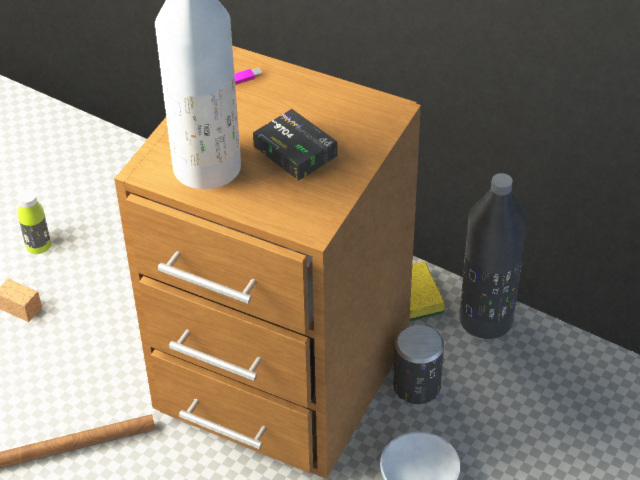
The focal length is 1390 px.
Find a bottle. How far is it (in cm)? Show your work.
Pixel: (33, 223)
Edge pixels: (20, 224), (45, 218)
Apparent span = √((45 - 20)² + (224 - 218)²) = 26 px
Actual span ≈ 4.3 cm
Distance = focal length · actual span / apparent span = 1390 · 4.3 / 26 = 229.9 cm
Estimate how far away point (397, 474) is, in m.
2.052
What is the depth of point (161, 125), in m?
1.858
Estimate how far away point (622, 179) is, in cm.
240.4
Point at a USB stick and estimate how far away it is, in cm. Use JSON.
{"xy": [247, 75], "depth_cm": 191.6}
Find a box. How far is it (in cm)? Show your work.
Pixel: (19, 300)
Edge pixels: (13, 314), (25, 286)
Apparent span = √((25 - 13)² + (314 - 286)²) = 30 px
Actual span ≈ 5.1 cm
Distance = focal length · actual span / apparent span = 1390 · 5.1 / 30 = 236.3 cm
